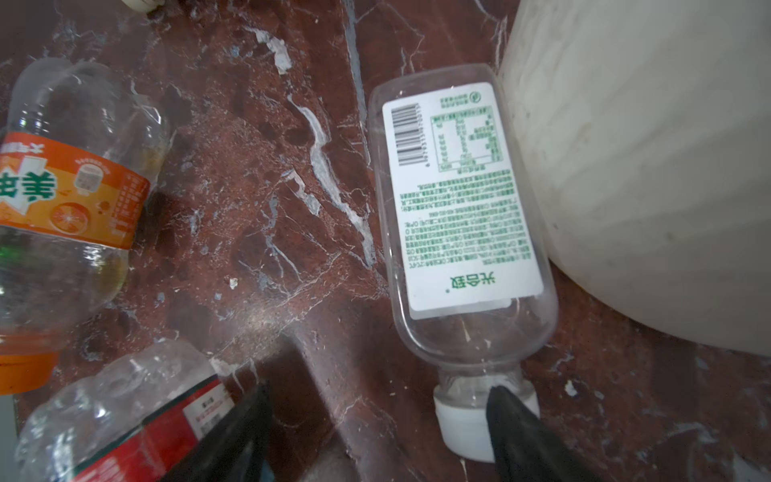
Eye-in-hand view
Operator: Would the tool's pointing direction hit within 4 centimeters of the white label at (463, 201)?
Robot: No
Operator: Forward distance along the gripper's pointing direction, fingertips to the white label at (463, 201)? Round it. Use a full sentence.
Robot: Along where the gripper points, the separation between its tips and the white label at (463, 201) is 5 centimeters.
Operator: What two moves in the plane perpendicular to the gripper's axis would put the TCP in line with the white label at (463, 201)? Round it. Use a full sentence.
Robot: To line the gripper up with the white label at (463, 201) in its own frame, it should move 4 centimeters to the right and 5 centimeters up.
